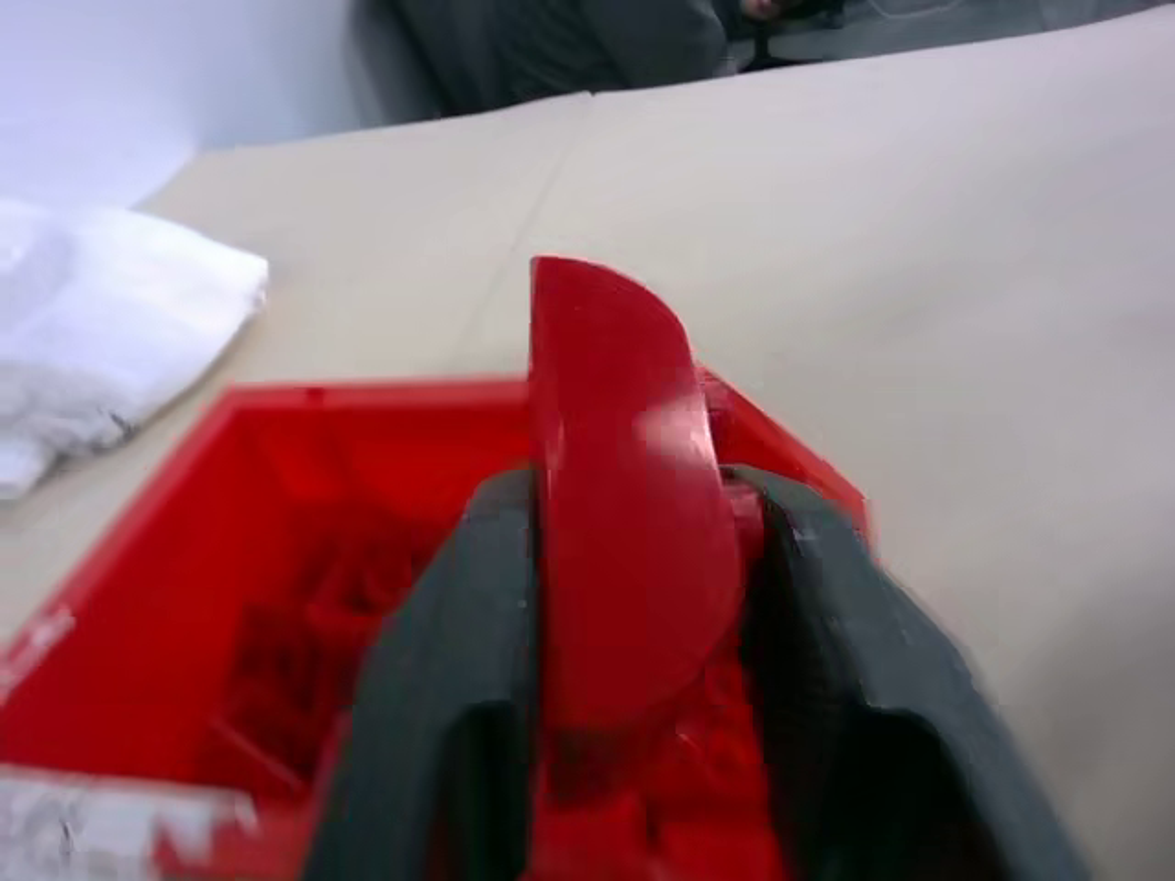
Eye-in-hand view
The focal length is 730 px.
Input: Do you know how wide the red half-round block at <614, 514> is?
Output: 0.7 inches.
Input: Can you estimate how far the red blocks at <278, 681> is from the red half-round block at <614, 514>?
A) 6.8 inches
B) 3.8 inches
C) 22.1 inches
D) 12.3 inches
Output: A
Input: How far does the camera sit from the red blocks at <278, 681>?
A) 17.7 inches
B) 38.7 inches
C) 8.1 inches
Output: C
